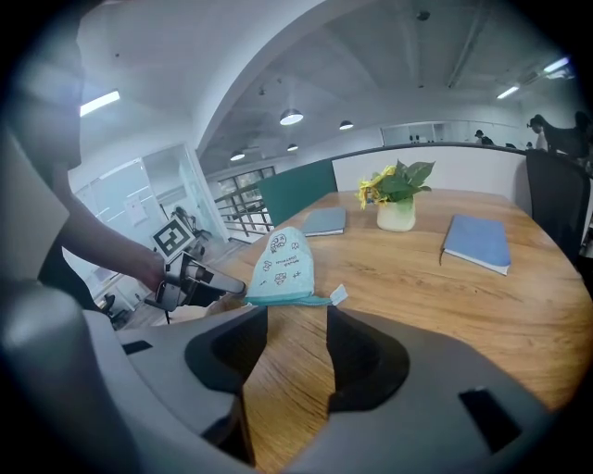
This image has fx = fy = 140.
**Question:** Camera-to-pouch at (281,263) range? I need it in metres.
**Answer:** 0.286

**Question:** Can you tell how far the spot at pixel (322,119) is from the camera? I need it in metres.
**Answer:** 3.789

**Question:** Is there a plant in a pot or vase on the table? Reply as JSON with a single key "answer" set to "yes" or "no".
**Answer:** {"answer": "yes"}

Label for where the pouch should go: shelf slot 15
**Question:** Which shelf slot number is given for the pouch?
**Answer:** Shelf slot 15

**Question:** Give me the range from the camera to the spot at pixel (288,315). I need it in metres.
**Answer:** 0.209

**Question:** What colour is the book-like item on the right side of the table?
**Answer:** The book-like item on the right is blue.

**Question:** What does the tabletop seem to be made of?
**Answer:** The tabletop seems to be made of wood.

